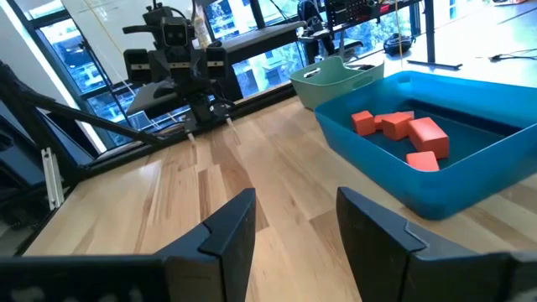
fingertip-to-blue bin at (483, 112) lateral offset (inches): 10.7 right
viewer distance to the blue bin at (483, 112) (inches): 14.3
